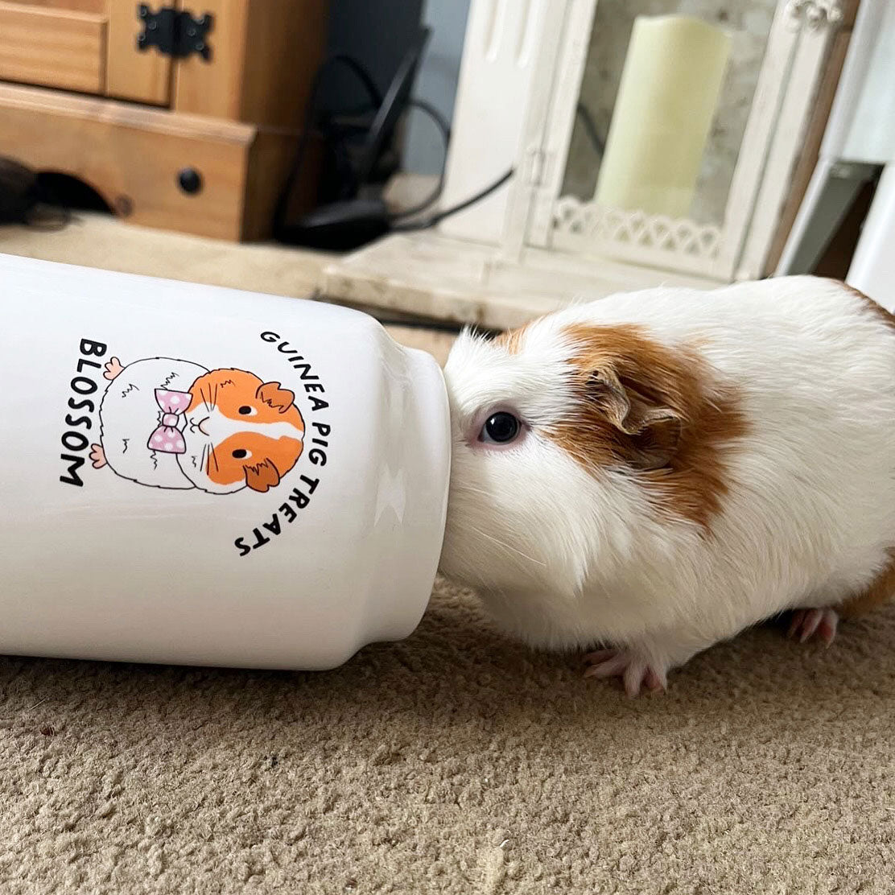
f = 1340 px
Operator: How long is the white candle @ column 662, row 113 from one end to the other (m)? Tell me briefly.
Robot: At full length, the white candle @ column 662, row 113 measures close to 0.140 m.
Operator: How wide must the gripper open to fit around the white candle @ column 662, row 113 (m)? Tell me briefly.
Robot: To grasp the white candle @ column 662, row 113, the gripper must open about 0.069 m.
